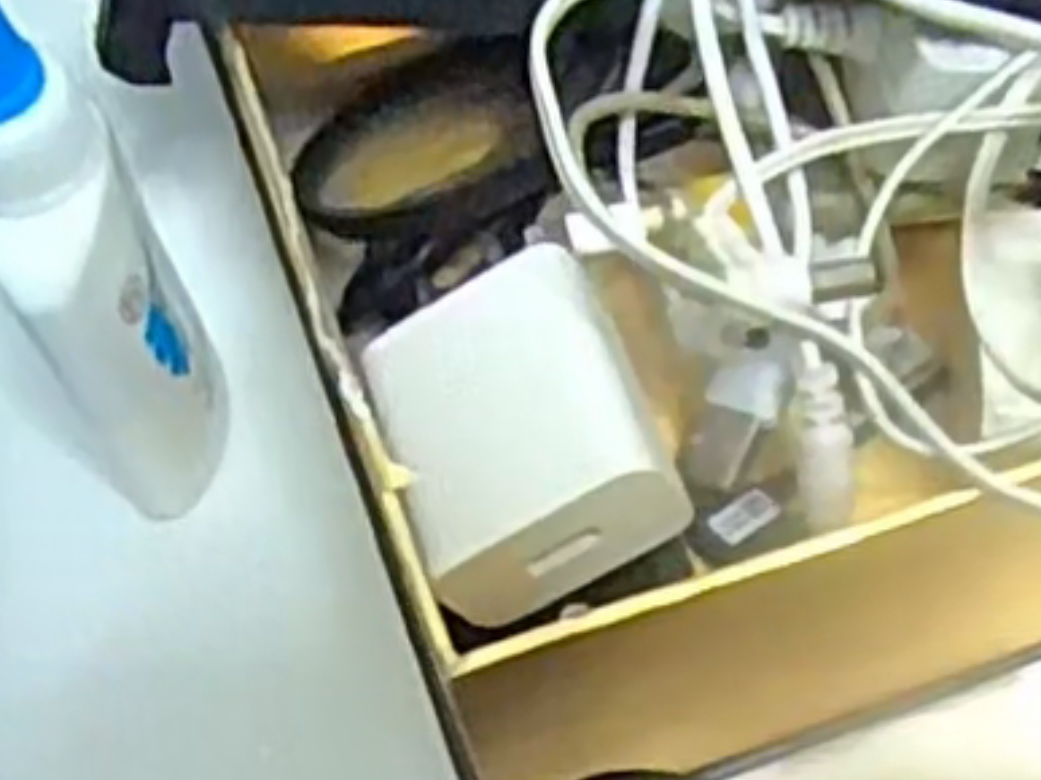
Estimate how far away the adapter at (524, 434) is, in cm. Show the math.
Endpoints: (450, 291), (582, 590)
True size ≈ 4.9 cm
Size in the image = √((582 - 450)² + (590 - 291)²) = 327 px
Focal length ≈ 1700 px
Depth = focal length × true size / size in the image = 1700 × 4.9 / 327 = 25.5 cm
